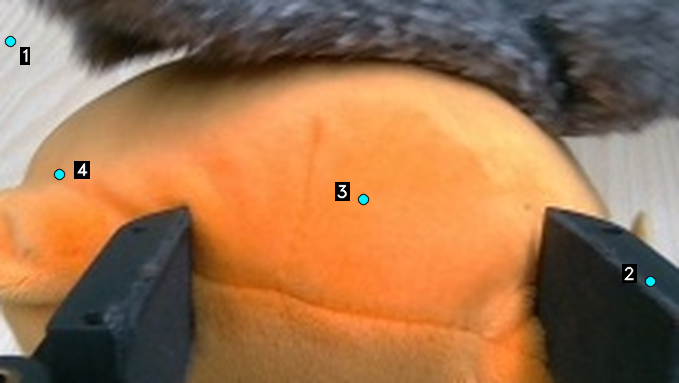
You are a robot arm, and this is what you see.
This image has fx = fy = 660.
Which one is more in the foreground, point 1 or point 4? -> I'd say point 4.
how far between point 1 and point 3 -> My estimate is 0.270 metres.
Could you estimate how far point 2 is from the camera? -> 0.078 metres.
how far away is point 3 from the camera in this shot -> 0.093 metres, roughly.
